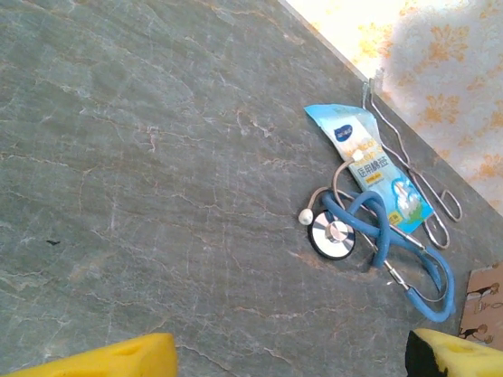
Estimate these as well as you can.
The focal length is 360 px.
How far must the arm move sideways so the gripper is aligned with the stethoscope seen at 380,244? Measure in millimeters. Tell me briefly.
Maybe 79 mm right.
What is the remaining forward travel for the fingers to reach the stethoscope seen at 380,244? Measure in millimeters. Tell me briefly.
Approx. 202 mm.
The blue packet seen at 371,167 - right of the hand or not? Reply YES or NO.
YES
Find the distance between the blue packet seen at 371,167 and the camera. Measure in millimeters. Answer in a sentence.
That's 381 mm.
